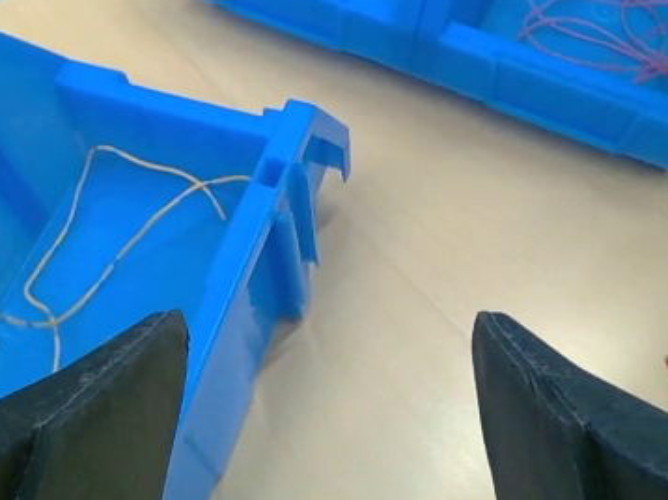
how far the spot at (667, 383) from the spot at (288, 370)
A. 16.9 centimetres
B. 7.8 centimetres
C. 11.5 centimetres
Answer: A. 16.9 centimetres
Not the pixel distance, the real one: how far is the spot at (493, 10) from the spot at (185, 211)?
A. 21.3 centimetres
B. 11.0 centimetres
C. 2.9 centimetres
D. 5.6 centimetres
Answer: A. 21.3 centimetres
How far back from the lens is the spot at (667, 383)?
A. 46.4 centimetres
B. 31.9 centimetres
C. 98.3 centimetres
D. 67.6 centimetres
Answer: B. 31.9 centimetres
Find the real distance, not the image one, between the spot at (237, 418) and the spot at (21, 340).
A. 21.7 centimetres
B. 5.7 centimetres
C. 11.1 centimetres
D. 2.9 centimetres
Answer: C. 11.1 centimetres
